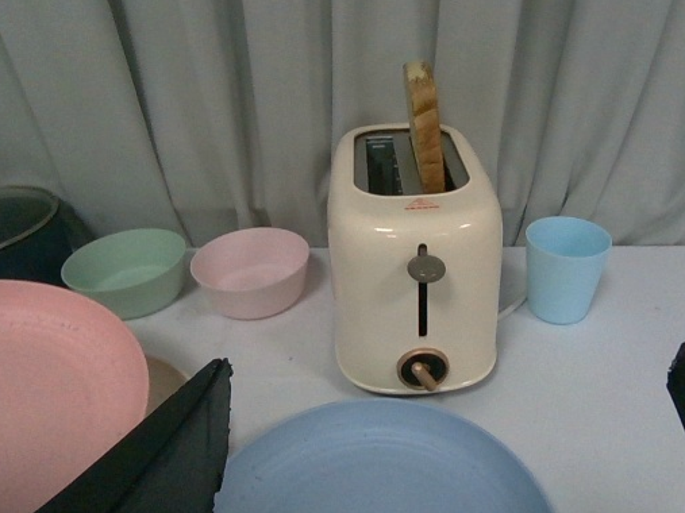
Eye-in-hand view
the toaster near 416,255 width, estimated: 120 millimeters
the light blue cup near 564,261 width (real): 64 millimeters
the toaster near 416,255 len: 181 millimeters
